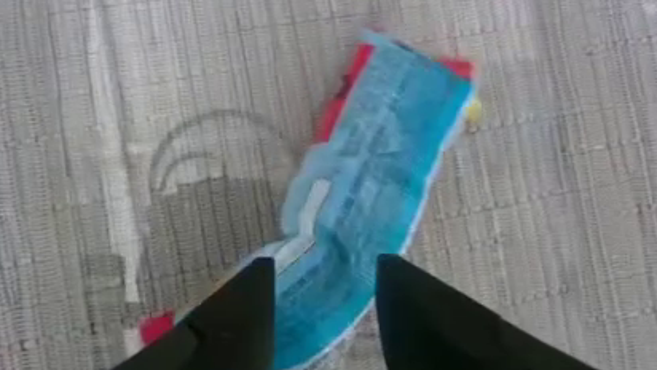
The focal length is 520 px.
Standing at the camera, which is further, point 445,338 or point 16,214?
point 16,214

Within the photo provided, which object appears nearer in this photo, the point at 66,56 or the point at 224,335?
the point at 224,335

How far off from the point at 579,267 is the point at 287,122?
0.344 ft

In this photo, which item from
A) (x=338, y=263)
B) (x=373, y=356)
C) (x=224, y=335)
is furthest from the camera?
(x=373, y=356)

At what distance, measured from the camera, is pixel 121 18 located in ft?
0.488

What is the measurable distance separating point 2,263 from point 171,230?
0.155 feet

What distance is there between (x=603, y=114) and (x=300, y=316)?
0.125 meters

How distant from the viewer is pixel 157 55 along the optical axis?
15.0cm

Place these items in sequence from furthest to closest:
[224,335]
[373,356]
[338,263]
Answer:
[373,356] > [338,263] > [224,335]

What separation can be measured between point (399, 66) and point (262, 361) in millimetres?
93

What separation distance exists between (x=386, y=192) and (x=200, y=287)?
6.0cm

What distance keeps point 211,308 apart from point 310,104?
3.71 inches

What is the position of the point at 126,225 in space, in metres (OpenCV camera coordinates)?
(-0.058, 0.012, 0.144)

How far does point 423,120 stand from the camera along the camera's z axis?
0.468 ft

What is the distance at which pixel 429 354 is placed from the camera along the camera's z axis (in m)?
0.079

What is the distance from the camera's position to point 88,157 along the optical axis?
0.470 ft

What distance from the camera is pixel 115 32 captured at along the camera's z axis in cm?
14.8

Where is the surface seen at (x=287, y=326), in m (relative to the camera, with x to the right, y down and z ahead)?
(-0.010, 0.035, 0.127)

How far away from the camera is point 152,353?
0.062 metres

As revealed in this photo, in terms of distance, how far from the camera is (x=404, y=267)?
3.93 inches

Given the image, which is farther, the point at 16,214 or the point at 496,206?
the point at 496,206

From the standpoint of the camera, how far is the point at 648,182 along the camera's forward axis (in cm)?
18.2

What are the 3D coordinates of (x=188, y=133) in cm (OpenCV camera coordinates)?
(-4.2, -1.5, 15.0)
